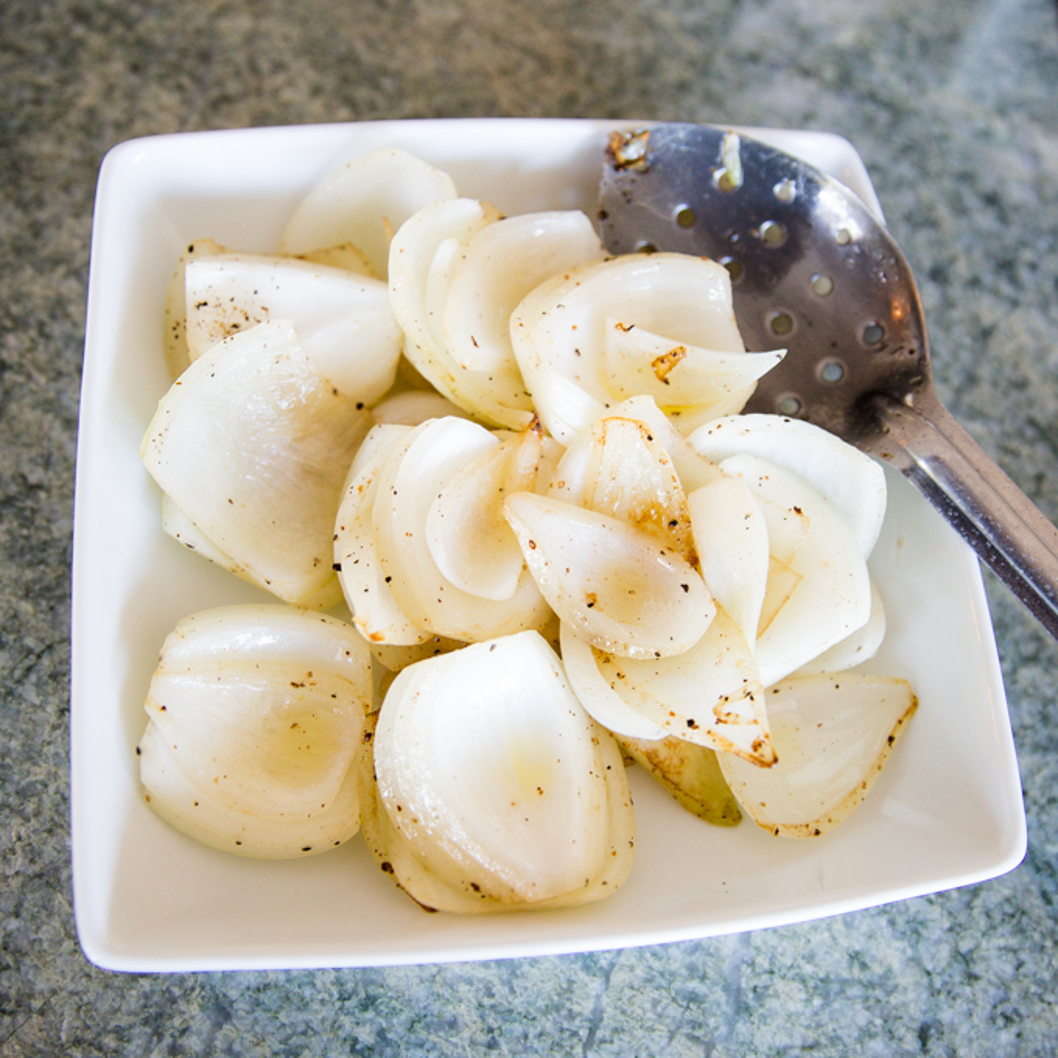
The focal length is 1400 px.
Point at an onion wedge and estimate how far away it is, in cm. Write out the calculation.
Location: (260, 458)
Edges: (226, 339), (301, 604)
Apparent size = sqrt((301 - 226)^2 + (604 - 339)^2) = 275 px
True size: about 6.5 cm
Depth = focal length * true size / apparent size = 1400 * 6.5 / 275 = 33.1 cm
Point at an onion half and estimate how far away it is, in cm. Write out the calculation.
Location: (497, 784)
Edges: (422, 663), (571, 903)
Apparent size = sqrt((571 - 422)^2 + (903 - 663)^2) = 282 px
True size: about 6.1 cm
Depth = focal length * true size / apparent size = 1400 * 6.1 / 282 = 30.3 cm
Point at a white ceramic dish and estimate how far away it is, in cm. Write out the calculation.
Location: (344, 890)
Edges: (87, 423), (966, 882)
Apparent size = sqrt((966 - 87)^2 + (882 - 423)^2) = 992 px
True size: about 22.5 cm
Depth = focal length * true size / apparent size = 1400 * 22.5 / 992 = 31.8 cm
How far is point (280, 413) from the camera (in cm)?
33.3
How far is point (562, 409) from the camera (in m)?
0.329
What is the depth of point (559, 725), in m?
0.307
